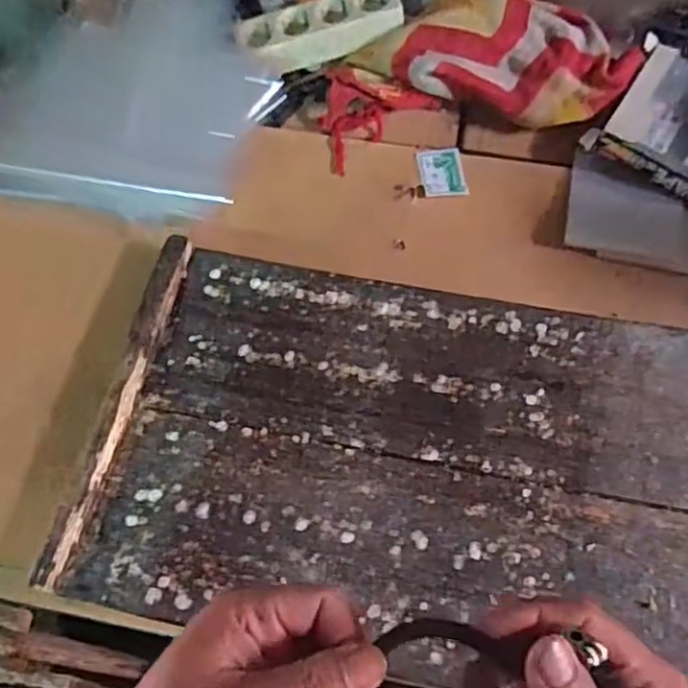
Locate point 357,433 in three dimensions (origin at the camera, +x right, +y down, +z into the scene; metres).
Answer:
(0.012, 0.082, 0.581)

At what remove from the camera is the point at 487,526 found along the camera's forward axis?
538 millimetres

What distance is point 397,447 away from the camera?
22.61 inches

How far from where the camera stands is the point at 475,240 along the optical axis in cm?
69.4

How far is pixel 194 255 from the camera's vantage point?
67.2 cm

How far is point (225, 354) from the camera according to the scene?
2.050 ft

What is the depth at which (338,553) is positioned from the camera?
0.532 metres

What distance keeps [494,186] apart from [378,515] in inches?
14.79

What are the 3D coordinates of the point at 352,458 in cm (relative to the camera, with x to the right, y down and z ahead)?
(0.7, 10.2, 56.9)

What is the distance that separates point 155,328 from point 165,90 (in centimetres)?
30.0

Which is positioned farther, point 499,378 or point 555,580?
point 499,378

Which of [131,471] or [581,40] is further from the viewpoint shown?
[581,40]

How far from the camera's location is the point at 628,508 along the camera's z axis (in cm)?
54.3

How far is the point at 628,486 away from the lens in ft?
1.806

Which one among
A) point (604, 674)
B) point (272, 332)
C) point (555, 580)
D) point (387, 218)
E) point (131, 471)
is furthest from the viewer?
point (387, 218)

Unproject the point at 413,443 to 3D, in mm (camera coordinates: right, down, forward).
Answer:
(60, 91, 576)

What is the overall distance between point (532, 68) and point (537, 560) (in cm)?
51.2

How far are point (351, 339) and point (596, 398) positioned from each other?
22.6cm

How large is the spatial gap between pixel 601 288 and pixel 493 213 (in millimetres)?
133

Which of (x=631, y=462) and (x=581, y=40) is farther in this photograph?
(x=581, y=40)

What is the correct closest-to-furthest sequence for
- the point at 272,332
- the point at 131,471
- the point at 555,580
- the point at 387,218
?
the point at 555,580
the point at 131,471
the point at 272,332
the point at 387,218

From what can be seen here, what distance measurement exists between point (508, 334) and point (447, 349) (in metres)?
0.058

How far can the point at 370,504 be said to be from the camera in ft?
1.805
